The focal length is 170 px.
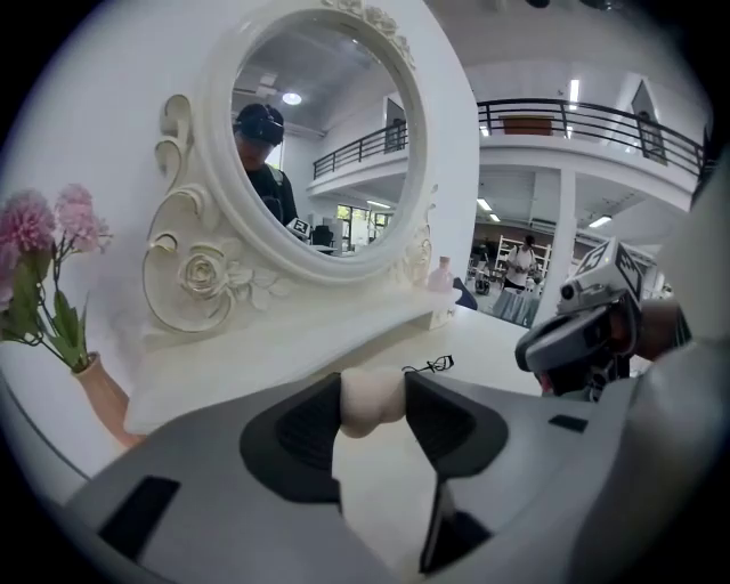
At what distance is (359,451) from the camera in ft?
0.526

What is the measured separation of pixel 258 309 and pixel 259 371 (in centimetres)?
10.9

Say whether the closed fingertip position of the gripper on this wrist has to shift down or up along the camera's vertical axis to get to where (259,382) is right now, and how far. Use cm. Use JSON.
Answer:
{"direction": "down", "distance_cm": 4.2}

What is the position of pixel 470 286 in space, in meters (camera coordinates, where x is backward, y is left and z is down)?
(-4.515, -2.935, -0.119)

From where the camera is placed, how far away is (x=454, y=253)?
0.803 metres

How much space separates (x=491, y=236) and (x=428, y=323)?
5327mm

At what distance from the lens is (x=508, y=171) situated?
7.051 ft

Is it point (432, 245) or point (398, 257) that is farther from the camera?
point (432, 245)

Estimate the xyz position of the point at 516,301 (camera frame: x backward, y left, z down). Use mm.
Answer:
(-2190, -2296, 166)

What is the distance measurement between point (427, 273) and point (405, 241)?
6.63 inches

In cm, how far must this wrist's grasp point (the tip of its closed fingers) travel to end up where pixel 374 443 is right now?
14.8

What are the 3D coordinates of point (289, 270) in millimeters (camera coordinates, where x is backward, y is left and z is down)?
(-252, 122, -31)

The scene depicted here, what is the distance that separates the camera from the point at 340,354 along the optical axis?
221mm

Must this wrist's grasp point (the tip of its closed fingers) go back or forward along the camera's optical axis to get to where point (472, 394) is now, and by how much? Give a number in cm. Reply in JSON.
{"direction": "back", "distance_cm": 5.2}

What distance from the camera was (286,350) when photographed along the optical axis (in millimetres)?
205

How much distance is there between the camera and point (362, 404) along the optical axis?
0.080 meters

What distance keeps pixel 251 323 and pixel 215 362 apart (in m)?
0.085

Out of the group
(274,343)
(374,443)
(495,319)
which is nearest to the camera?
(374,443)

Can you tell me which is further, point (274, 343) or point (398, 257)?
point (398, 257)

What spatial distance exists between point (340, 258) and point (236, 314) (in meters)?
0.199

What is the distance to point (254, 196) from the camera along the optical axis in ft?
0.602

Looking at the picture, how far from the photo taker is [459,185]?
0.649 meters

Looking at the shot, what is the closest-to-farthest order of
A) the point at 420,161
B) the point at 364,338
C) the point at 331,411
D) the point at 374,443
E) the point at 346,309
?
the point at 331,411 < the point at 374,443 < the point at 364,338 < the point at 346,309 < the point at 420,161

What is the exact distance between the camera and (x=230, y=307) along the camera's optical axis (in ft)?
0.678

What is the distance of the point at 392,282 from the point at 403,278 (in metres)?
0.047

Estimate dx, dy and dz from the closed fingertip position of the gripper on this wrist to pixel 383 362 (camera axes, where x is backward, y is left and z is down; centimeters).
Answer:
(-22.3, -2.4, 9.1)
